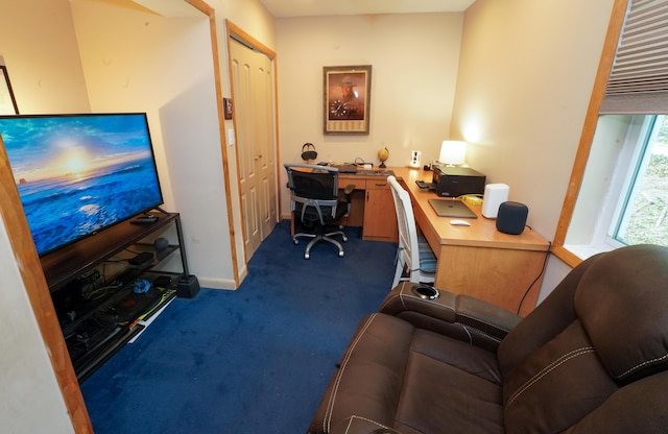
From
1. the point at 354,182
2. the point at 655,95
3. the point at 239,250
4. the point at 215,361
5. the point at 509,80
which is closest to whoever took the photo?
the point at 655,95

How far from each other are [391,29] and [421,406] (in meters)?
3.56

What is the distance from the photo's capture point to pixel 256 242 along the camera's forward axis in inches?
124

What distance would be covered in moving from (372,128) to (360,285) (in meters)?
1.99

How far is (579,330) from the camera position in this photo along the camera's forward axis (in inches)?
35.2

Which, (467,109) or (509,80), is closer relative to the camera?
(509,80)

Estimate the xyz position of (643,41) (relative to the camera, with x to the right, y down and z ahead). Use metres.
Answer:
(1.12, -0.63, 1.05)

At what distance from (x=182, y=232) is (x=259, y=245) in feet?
3.39

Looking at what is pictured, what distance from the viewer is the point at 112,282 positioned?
6.74ft

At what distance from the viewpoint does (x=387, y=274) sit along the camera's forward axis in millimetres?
2732

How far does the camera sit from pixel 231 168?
2.26m

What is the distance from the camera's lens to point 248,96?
2.72 m

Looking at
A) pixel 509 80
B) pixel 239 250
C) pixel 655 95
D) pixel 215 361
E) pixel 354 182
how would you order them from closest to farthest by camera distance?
pixel 655 95 < pixel 215 361 < pixel 509 80 < pixel 239 250 < pixel 354 182

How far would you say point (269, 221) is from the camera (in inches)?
141

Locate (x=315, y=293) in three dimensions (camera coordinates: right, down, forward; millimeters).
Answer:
(-152, 638, 2424)

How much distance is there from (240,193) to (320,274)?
103 centimetres

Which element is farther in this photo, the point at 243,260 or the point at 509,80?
the point at 243,260

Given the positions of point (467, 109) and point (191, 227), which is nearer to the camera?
point (191, 227)

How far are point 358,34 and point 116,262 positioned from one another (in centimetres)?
325

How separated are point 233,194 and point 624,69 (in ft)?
7.54

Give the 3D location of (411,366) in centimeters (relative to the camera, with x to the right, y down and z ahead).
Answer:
(31, 60, 116)

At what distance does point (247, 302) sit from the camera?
2.30 meters

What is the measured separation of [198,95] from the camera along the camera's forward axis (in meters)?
2.00
